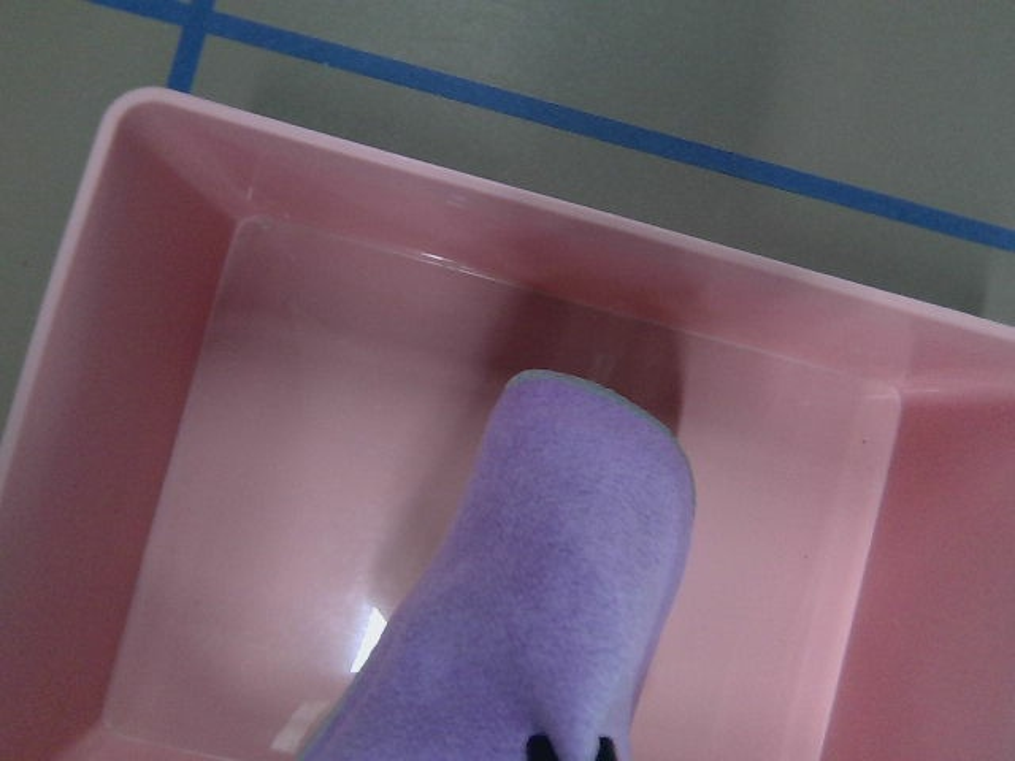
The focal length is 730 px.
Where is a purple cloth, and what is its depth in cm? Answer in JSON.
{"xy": [540, 603], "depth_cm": 19.9}
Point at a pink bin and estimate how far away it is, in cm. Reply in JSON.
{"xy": [145, 317], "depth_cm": 25.2}
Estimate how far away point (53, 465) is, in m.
0.223
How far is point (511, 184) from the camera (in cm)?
31.9
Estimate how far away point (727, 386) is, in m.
0.320
